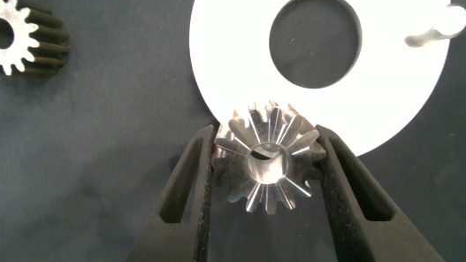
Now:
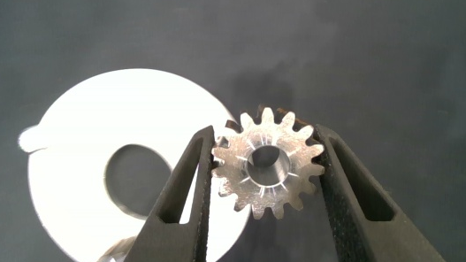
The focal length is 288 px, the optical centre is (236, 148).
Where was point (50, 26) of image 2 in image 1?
out of view
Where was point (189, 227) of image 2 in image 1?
on the gripper
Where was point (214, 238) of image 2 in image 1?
[373, 134]
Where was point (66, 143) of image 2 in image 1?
out of view
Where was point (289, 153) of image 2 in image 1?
moved
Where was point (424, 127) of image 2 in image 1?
out of view
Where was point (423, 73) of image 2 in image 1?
out of view
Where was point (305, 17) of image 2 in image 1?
out of view
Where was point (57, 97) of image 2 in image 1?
out of view
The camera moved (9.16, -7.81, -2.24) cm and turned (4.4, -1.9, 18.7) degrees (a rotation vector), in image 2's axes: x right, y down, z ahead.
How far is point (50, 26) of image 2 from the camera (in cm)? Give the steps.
Match in image 1: out of view, so can't triangulate
Depth by eye ~ 17.3 cm
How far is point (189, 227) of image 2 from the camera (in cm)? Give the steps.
Match in image 1: it moves with the camera, so can't triangulate
Depth by eye ~ 7.4 cm
